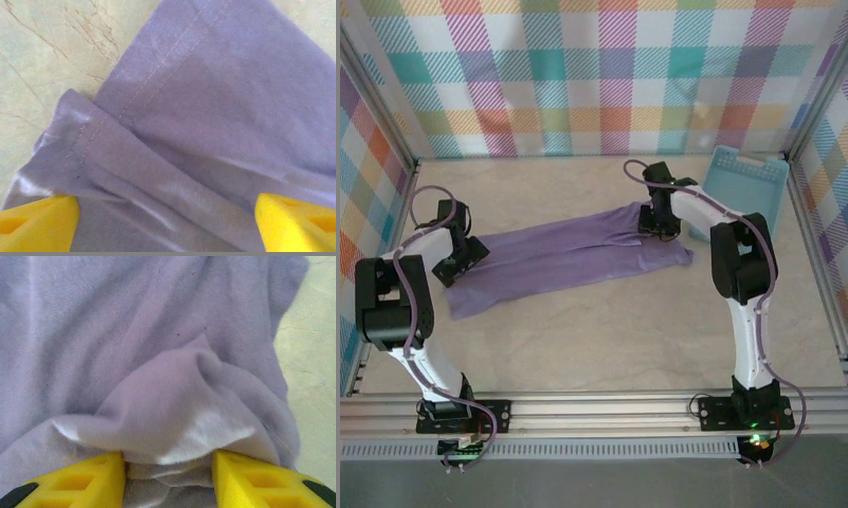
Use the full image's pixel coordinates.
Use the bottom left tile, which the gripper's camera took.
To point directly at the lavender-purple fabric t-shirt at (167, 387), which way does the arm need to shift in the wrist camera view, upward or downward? up
